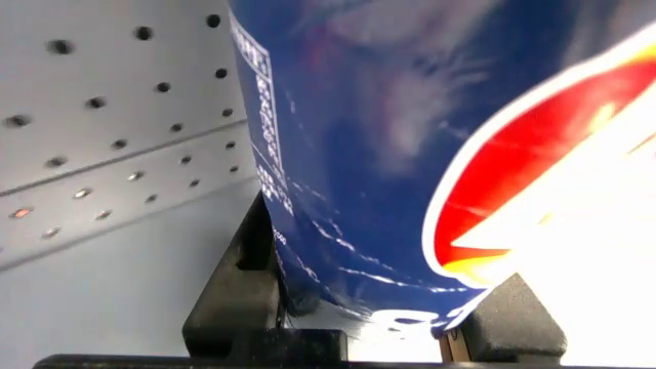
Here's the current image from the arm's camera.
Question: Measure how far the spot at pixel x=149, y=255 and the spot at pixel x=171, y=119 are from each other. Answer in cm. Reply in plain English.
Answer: As the crow flies, the spot at pixel x=149, y=255 to the spot at pixel x=171, y=119 is 8 cm.

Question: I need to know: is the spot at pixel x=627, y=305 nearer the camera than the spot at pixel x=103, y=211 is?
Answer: no

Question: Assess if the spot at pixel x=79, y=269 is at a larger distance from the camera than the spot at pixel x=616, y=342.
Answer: no

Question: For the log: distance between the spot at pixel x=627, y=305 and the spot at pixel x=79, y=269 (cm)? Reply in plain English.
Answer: distance from the spot at pixel x=627, y=305 to the spot at pixel x=79, y=269 is roughly 34 cm

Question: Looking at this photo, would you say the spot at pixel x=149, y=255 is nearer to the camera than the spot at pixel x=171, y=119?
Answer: no

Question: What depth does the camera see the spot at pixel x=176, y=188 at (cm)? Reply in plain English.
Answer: In camera coordinates, the spot at pixel x=176, y=188 has a depth of 19 cm.

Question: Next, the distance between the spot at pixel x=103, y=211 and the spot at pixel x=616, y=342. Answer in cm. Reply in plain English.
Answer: In the real scene, the spot at pixel x=103, y=211 and the spot at pixel x=616, y=342 are separated by 31 cm, point to point.

